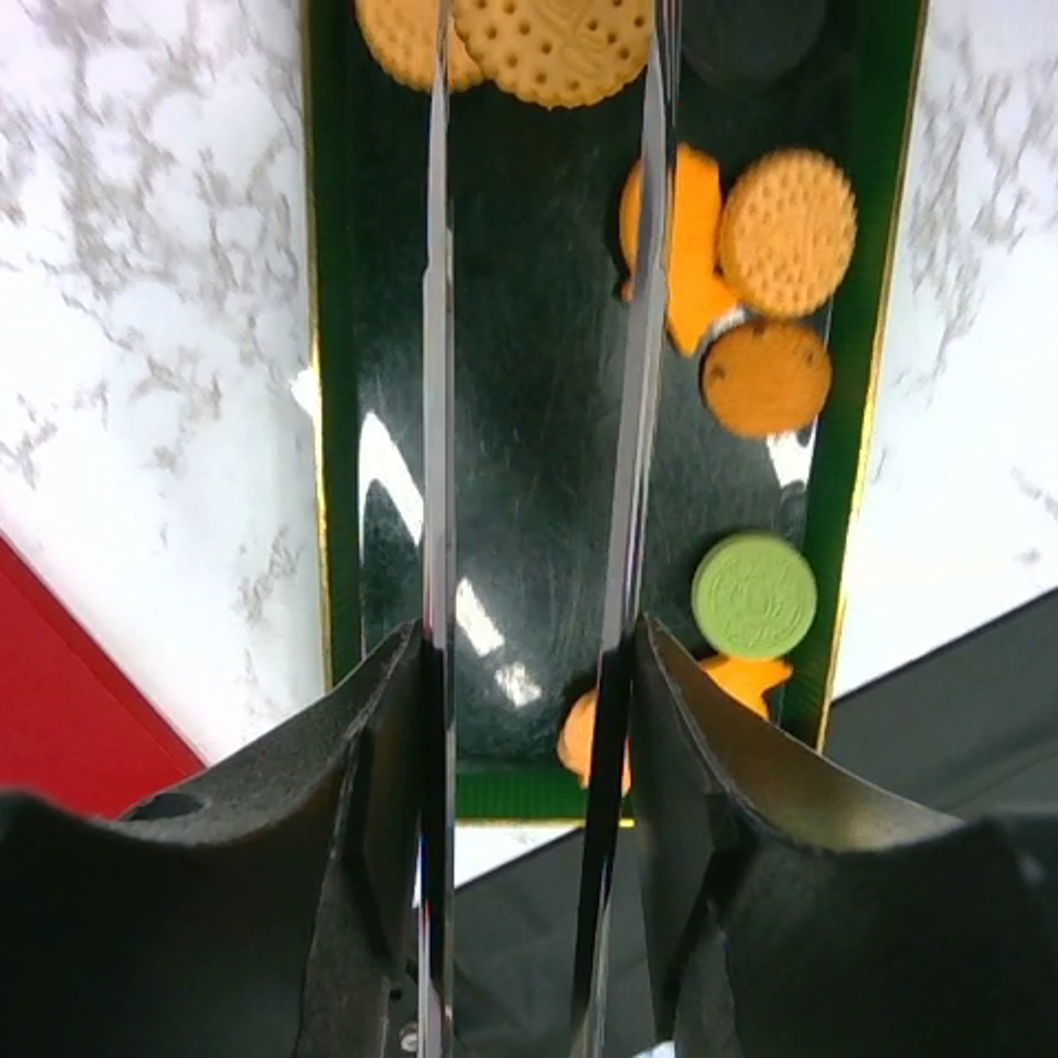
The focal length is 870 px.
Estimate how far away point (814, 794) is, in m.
0.08
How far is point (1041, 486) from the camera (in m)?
0.32
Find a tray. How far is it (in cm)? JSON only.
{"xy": [536, 175], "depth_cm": 27.7}
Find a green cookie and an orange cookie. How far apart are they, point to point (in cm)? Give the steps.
Green cookie: pixel (752, 589), depth ≈ 30.7 cm
Orange cookie: pixel (792, 210), depth ≈ 26.6 cm
Offset in the image plane ≈ 12.0 cm
Depth offset = 30.7 - 26.6 = 4.1 cm
Total distance = sqrt(offset in the image plane^2 + depth offset^2) = sqrt(12.0^2 + 4.1^2) = 12.7 cm
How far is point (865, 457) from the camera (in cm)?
28.8
